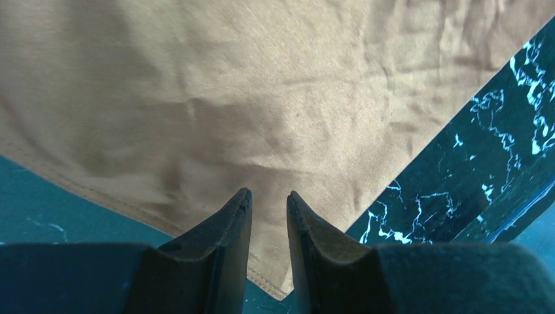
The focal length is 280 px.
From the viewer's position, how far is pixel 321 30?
0.480 feet

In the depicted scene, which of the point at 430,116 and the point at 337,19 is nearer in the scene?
the point at 337,19

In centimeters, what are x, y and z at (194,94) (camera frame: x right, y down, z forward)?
(-3.8, -3.2, 13.8)

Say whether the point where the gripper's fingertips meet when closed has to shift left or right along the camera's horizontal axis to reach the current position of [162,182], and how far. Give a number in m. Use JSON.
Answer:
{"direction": "left", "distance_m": 0.057}

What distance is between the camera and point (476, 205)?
300 mm

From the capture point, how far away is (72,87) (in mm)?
117

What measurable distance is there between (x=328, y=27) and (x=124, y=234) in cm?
16.0

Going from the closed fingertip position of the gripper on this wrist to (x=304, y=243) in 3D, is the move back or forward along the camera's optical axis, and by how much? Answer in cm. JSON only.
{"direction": "back", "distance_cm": 7.0}

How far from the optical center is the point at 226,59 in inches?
5.35

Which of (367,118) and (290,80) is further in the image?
(367,118)

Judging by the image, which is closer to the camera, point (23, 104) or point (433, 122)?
point (23, 104)

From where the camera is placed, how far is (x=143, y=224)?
162mm

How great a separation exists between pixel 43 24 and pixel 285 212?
0.519 feet

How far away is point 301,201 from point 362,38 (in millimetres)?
101

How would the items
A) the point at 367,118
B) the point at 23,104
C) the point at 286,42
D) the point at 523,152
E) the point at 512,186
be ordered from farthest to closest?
1. the point at 512,186
2. the point at 523,152
3. the point at 367,118
4. the point at 286,42
5. the point at 23,104

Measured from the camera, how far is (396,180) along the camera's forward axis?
22.9cm

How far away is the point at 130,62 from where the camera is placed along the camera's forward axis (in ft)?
0.397

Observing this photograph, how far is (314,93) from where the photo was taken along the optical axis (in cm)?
16.2

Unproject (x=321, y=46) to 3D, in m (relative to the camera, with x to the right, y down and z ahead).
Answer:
(0.026, -0.060, 0.151)

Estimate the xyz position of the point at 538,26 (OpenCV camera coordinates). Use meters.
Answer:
(0.195, -0.097, 0.205)

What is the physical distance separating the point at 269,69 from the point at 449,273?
131mm

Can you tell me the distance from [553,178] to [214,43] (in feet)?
1.417

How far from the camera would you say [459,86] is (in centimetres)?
20.3

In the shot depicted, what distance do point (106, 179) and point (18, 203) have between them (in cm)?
3.9

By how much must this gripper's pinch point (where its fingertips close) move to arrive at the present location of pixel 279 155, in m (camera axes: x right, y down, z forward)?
(0.007, -0.020, 0.023)

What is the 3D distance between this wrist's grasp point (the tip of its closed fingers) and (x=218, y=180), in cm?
3.4

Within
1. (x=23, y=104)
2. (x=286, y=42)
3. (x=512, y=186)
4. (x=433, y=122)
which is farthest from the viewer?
(x=512, y=186)
